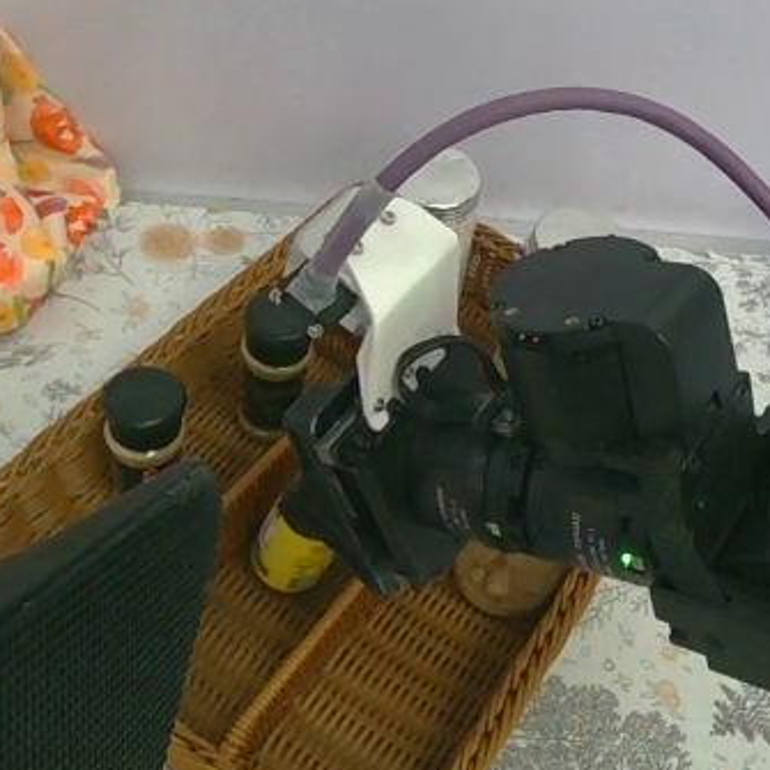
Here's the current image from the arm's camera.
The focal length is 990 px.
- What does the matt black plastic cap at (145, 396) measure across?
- 0.039 meters
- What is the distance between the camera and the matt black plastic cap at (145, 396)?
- 0.504 meters
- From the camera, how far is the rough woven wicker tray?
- 0.534 meters
